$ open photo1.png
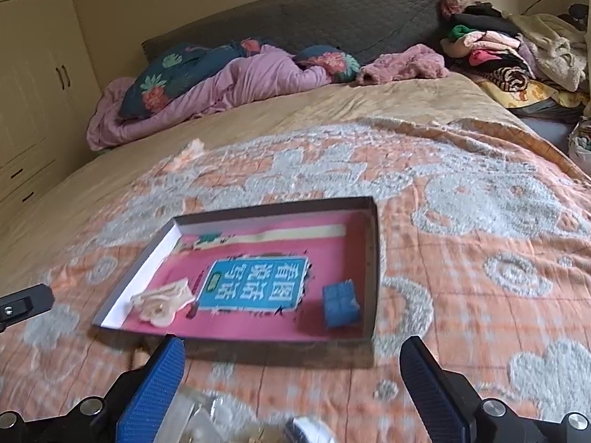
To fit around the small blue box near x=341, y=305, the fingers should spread 3.0 cm.
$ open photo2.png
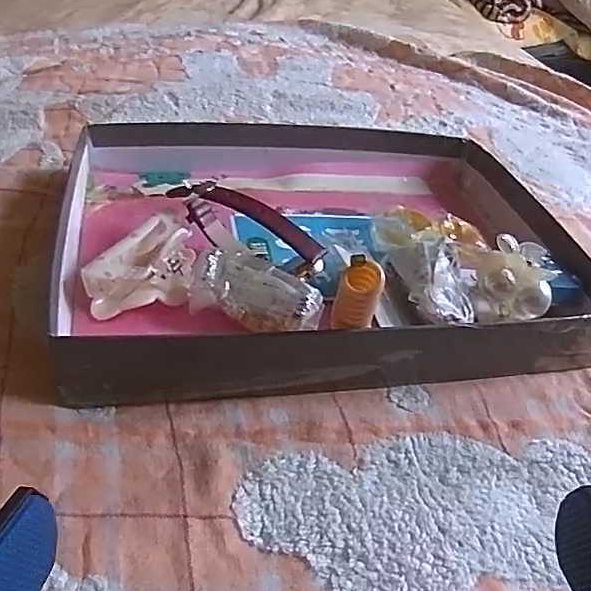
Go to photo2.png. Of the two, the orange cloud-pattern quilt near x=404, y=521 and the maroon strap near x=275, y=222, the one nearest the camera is the orange cloud-pattern quilt.
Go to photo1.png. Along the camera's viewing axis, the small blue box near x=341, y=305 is 27.8 cm out.
